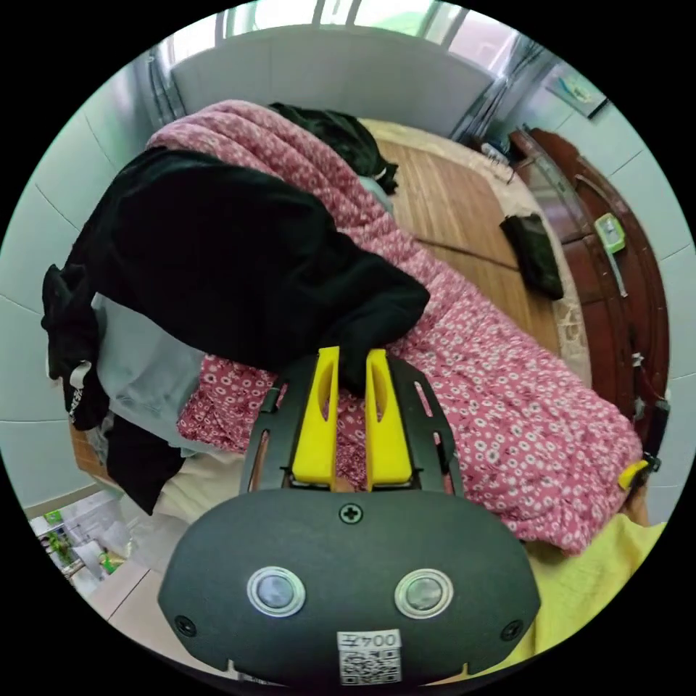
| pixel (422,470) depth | 63 mm |
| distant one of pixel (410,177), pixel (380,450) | pixel (410,177) |
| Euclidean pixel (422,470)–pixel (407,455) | 8 mm |
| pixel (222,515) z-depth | 41 mm |
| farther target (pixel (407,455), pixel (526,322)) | pixel (526,322) |
